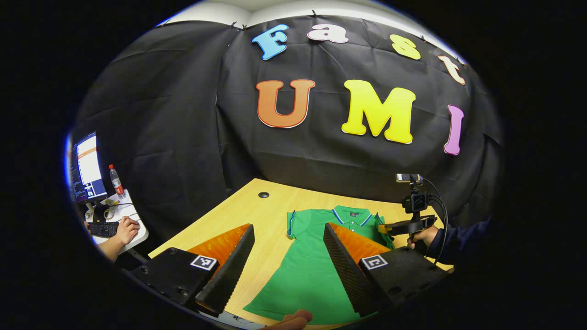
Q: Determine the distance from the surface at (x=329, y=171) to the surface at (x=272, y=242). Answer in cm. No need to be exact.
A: I get 45 cm.
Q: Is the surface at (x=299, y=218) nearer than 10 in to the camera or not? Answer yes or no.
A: no
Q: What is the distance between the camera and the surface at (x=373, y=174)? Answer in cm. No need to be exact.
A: The depth is 63 cm.
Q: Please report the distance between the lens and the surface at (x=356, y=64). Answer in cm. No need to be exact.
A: Roughly 49 cm.
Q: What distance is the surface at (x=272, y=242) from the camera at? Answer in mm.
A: 415 mm.
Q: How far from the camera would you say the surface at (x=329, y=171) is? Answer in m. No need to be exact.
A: It's about 0.70 m away.
